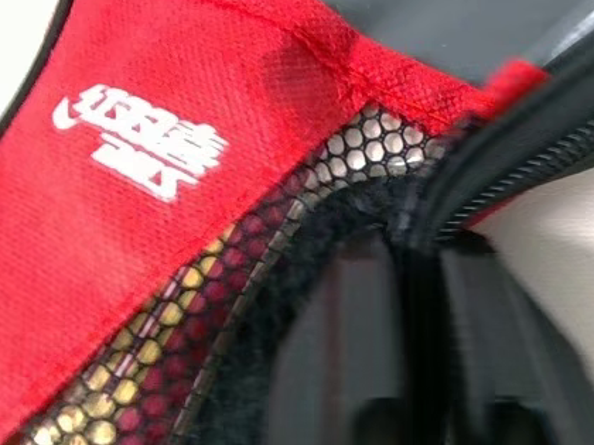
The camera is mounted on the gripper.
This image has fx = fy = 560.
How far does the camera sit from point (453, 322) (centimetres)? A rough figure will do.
about 7cm

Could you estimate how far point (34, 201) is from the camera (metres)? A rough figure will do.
about 0.11m

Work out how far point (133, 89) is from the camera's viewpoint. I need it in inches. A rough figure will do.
about 4in

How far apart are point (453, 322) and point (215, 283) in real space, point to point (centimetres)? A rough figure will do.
about 4cm

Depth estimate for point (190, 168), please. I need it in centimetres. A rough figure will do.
about 10cm

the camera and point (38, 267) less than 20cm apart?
yes

